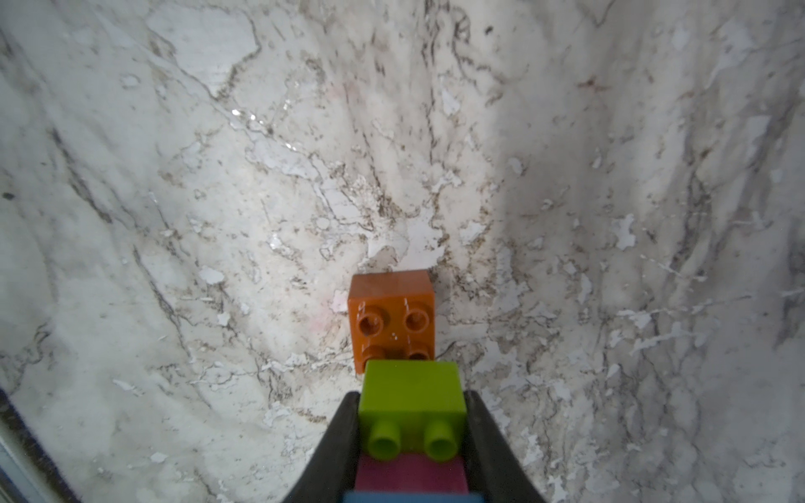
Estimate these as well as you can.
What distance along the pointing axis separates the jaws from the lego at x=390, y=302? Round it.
0.02 m
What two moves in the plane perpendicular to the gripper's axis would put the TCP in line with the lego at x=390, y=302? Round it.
0.01 m left / 0.03 m up
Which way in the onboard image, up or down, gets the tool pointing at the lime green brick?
up
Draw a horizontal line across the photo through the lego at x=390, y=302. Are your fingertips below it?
yes
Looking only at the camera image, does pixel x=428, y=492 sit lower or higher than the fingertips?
lower
